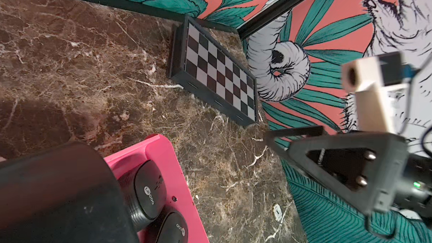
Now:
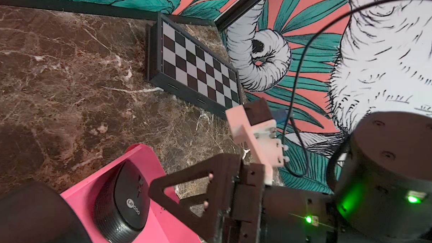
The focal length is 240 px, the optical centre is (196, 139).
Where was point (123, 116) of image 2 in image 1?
[144, 107]
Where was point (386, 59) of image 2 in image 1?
hidden
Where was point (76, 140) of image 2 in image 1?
[99, 123]
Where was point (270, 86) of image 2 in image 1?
[286, 97]
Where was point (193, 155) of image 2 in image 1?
[205, 153]
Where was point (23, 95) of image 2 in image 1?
[58, 76]
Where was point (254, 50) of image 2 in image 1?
[273, 60]
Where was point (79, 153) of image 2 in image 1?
[101, 136]
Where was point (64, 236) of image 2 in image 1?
[101, 187]
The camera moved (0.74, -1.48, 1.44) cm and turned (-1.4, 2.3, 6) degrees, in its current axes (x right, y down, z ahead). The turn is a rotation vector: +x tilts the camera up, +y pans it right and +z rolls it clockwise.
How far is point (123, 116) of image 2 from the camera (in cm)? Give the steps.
In image 1: (144, 107)
Lens distortion: small
With the camera's turn undone = (144, 107) rotated by (1.4, -2.3, -6) degrees = (130, 107)
Disparity in y = 107 - 116 = -9 px, too small to triangulate
Depth ≈ 36.7 cm
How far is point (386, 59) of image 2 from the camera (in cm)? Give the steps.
In image 1: hidden, so can't triangulate
Depth ≈ 55.1 cm
